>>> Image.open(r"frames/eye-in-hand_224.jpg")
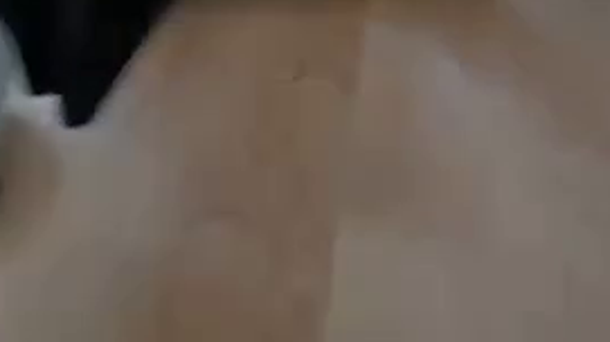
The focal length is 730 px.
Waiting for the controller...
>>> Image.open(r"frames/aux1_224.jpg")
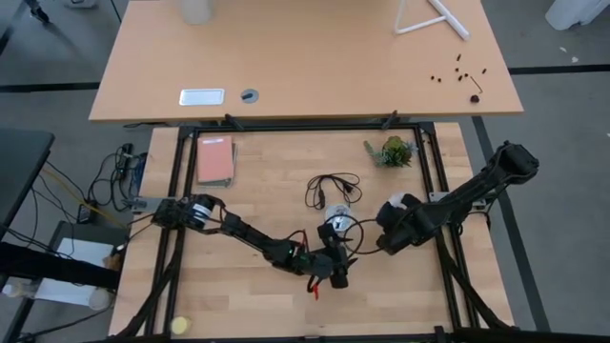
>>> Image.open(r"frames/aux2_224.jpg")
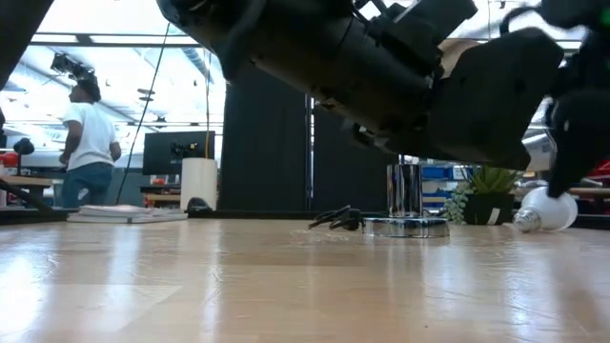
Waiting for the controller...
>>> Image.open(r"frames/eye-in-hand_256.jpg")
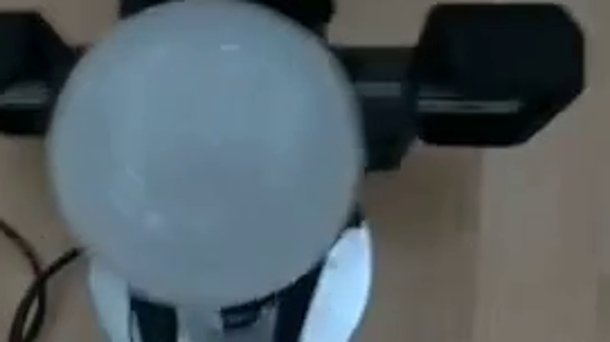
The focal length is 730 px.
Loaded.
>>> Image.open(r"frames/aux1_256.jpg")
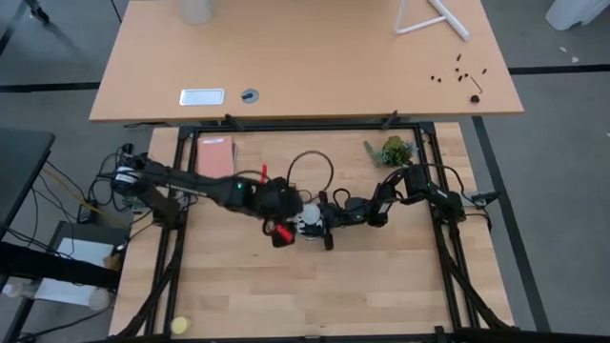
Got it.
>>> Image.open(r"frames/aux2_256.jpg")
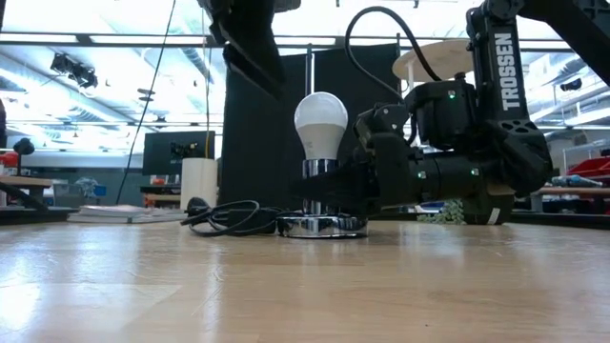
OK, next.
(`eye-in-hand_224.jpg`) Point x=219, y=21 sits 36 cm from the camera.
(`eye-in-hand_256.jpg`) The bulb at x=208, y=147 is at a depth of 12 cm.
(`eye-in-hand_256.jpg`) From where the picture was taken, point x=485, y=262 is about 28 cm away.
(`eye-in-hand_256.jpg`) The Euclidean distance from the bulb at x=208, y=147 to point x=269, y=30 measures 2 cm.
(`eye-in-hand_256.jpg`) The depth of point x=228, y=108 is 12 cm.
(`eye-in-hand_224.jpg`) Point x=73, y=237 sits 25 cm from the camera.
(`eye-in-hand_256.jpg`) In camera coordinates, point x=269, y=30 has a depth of 13 cm.
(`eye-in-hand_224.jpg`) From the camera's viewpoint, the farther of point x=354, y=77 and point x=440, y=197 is point x=354, y=77.
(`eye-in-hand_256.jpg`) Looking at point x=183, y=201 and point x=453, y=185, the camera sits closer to point x=183, y=201.
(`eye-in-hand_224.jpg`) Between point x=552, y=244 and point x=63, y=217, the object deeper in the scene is point x=63, y=217.
